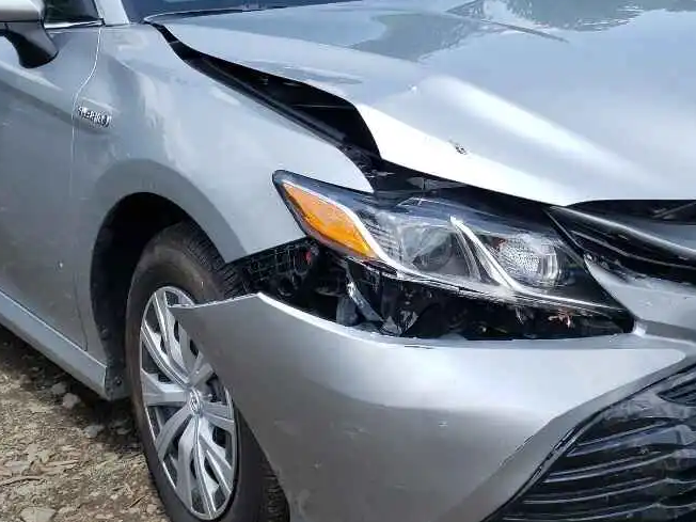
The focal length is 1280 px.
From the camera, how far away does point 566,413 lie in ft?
7.03

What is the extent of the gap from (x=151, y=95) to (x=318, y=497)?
37.4 inches

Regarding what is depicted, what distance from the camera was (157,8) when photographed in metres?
3.03

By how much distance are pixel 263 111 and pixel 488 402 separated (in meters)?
0.78

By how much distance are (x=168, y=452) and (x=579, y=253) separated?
118 centimetres

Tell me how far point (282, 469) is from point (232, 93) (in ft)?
2.52

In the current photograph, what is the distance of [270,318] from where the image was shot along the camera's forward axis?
7.83ft

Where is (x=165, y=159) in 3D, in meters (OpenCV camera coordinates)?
(-0.38, -0.21, 2.68)

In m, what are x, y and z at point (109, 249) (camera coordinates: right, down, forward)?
(-0.55, -0.03, 3.00)

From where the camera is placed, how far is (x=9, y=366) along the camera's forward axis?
4080 millimetres

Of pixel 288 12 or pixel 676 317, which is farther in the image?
pixel 288 12

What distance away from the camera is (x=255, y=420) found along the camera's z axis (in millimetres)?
2478

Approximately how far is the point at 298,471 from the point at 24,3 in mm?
1319

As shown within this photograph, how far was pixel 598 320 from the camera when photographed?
2196 millimetres

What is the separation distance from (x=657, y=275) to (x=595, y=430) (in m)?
0.29

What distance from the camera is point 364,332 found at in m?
2.26

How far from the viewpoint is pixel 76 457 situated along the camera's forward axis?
137 inches

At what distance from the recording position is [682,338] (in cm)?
219

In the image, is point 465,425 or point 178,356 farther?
point 178,356

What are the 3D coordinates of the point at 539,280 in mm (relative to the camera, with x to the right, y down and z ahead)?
(331, 32, 2211)

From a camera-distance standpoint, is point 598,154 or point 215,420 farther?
point 215,420
